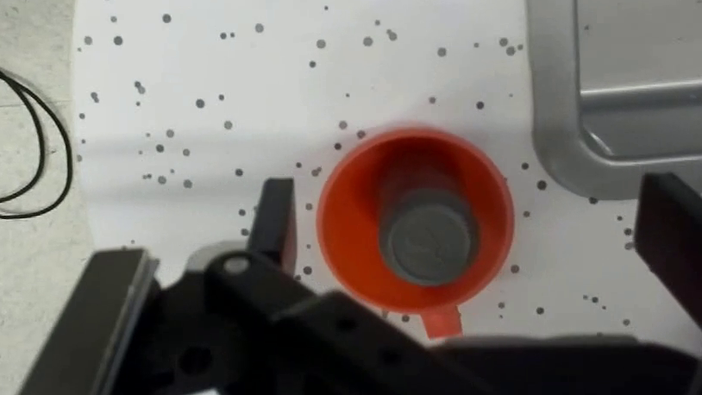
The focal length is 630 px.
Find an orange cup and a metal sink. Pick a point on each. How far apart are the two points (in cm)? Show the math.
Orange cup: at (347, 239), depth ≈ 19.2 cm
Metal sink: at (552, 76), depth ≈ 21.3 cm
Gap in the image plane ≈ 8.6 cm
Depth gap = 21.3 - 19.2 = 2.1 cm
Distance = √(gap in the image plane² + depth gap²) = √(8.6² + 2.1²) = 8.9 cm
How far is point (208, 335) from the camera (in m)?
0.114
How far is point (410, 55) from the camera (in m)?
0.217
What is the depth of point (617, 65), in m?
0.279
